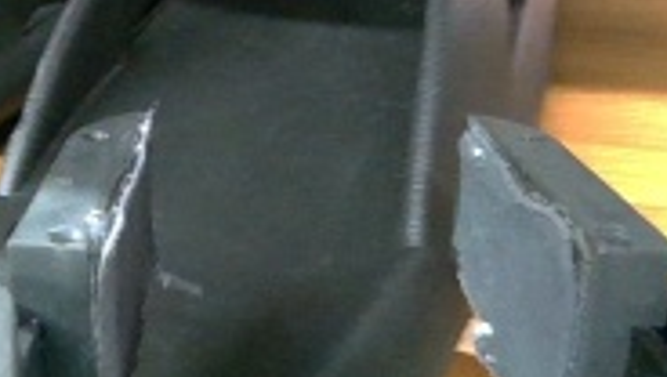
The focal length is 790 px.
Question: Estimate the real-world distance between pixel column 172, row 273 and pixel column 491, row 157. No need to be exact. Answer in a sentence.
Answer: Pixel column 172, row 273 and pixel column 491, row 157 are 62 millimeters apart.

Question: How far apart are pixel column 560, row 52 and pixel column 607, row 364 in real space, point to point? No need to be exact. Answer in a sentence.
Answer: The distance separating pixel column 560, row 52 and pixel column 607, row 364 is roughly 164 millimeters.

Question: whether pixel column 636, row 63 is farther from the viewer than pixel column 96, row 161
(Y/N)
Answer: Y

Question: dist pixel column 632, row 284 to pixel column 636, row 63? No need to be exact. Answer in a sentence.
Answer: The real-world distance between pixel column 632, row 284 and pixel column 636, row 63 is approximately 158 millimeters.

Question: Which one is less deep in the scene, pixel column 491, row 157 or pixel column 560, row 52? Answer in a sentence.
Answer: Of pixel column 491, row 157 and pixel column 560, row 52, the camera is closer to pixel column 491, row 157.

